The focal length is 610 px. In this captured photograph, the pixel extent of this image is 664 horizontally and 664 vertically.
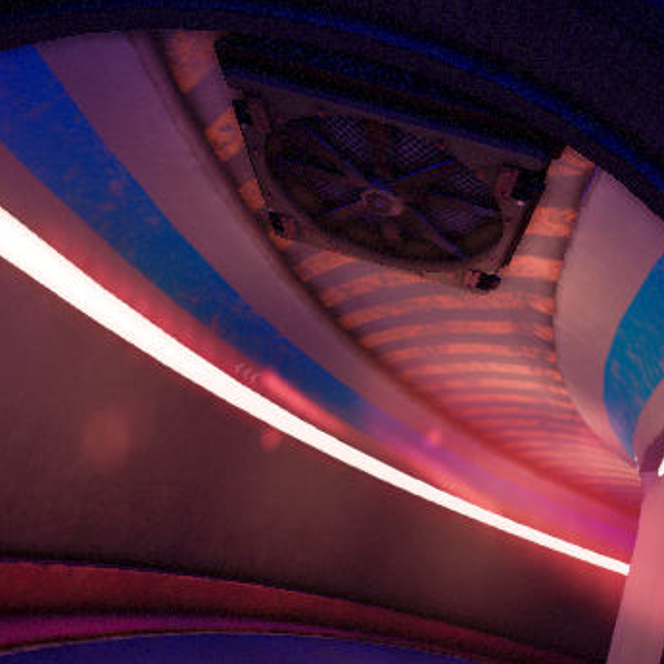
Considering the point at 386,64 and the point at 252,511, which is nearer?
the point at 386,64

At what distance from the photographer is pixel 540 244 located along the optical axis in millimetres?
13863

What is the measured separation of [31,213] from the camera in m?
13.8

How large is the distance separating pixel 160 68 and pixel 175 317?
8.06 meters

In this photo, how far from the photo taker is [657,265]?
10.6 metres

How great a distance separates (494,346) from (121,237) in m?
12.1

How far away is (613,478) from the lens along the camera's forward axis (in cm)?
3306

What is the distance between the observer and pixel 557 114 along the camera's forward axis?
919 centimetres

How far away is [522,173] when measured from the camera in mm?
10888

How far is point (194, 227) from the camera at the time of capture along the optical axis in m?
16.5

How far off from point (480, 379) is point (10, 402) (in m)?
16.9

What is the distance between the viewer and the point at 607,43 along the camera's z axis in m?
8.15

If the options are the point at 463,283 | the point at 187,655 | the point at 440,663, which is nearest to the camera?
the point at 463,283

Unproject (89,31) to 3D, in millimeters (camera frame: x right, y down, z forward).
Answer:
(-3695, -4464, 10643)

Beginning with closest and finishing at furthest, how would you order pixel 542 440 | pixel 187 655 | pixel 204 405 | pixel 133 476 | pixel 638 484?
pixel 187 655 → pixel 133 476 → pixel 204 405 → pixel 542 440 → pixel 638 484

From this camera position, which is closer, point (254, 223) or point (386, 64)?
point (386, 64)

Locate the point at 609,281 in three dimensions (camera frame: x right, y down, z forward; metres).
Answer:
(5.43, -0.91, 12.04)

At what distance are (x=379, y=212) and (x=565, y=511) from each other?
31.3 meters

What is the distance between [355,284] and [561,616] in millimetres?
30517

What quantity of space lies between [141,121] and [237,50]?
3.12m

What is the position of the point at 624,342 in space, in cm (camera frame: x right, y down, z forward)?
(643, 30, 1327)

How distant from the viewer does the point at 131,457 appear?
18751mm
